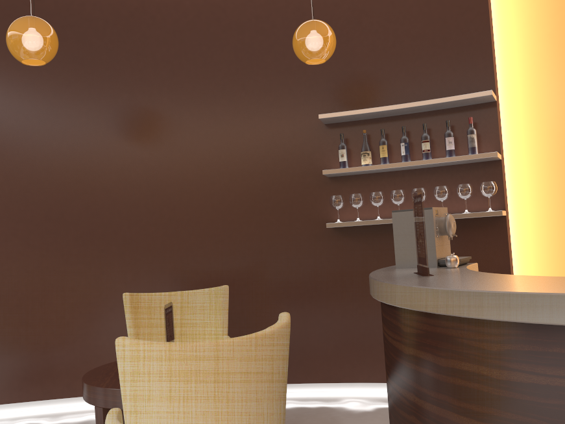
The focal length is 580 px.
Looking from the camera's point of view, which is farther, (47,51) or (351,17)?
(351,17)

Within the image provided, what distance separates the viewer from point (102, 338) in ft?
16.0

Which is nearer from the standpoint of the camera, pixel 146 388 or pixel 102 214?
pixel 146 388

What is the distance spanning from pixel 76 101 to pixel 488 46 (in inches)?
134

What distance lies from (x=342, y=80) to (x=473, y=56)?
1036 mm

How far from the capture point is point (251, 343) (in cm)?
207

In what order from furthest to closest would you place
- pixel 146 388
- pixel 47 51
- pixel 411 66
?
pixel 411 66, pixel 47 51, pixel 146 388

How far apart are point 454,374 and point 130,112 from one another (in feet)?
12.2

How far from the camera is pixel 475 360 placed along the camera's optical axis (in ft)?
6.86

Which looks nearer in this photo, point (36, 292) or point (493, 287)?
point (493, 287)

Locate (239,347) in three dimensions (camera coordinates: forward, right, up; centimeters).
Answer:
(204, -15, -48)

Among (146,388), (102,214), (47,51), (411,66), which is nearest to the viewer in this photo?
(146,388)

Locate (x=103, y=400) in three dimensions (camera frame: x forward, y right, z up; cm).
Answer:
(271, -84, -88)

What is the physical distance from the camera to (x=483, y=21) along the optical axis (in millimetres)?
4385

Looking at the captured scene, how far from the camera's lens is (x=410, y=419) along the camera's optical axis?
2512mm

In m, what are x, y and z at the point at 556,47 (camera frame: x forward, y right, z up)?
(4.81, 2.29, 1.38)

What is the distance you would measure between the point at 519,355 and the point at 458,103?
2782 mm

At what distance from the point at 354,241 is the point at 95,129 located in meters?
2.41

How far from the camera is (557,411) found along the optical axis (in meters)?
1.85

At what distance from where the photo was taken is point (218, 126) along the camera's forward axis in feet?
16.2

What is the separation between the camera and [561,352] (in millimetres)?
1839

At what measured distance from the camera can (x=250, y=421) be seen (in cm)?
208

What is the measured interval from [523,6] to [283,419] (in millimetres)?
4265
